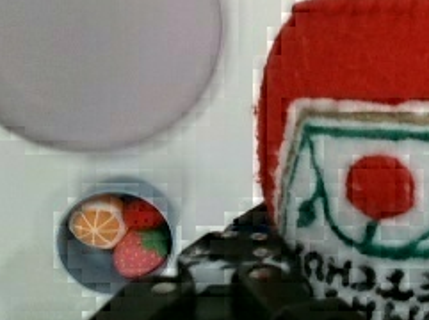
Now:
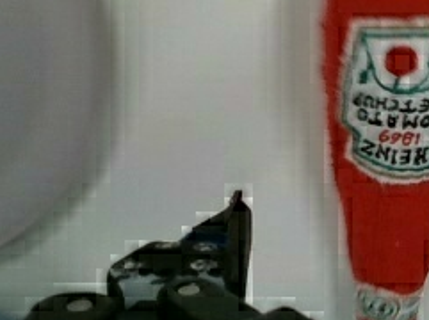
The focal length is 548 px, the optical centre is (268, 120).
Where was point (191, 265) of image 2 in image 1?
on the gripper
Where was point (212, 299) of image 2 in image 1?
on the gripper
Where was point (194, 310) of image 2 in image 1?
on the gripper
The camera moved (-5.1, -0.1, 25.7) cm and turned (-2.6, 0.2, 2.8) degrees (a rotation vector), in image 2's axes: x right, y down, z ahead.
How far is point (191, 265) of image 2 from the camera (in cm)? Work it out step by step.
In image 1: it moves with the camera, so can't triangulate
Estimated depth ≈ 11.8 cm
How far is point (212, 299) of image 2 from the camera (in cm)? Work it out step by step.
In image 1: it moves with the camera, so can't triangulate
Estimated depth ≈ 10.0 cm
